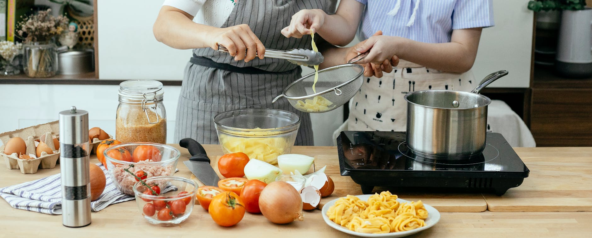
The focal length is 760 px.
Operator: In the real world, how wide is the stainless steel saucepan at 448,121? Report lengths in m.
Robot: 0.153 metres.
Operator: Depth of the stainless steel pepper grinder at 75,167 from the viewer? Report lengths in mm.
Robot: 1342 millimetres.
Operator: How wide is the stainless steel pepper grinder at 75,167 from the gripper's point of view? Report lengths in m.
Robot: 0.050 metres.
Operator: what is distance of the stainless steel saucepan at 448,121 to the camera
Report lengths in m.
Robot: 1.493 metres.
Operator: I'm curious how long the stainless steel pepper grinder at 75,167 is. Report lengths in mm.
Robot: 214 millimetres.
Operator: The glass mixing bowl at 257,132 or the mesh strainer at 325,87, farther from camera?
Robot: The mesh strainer.
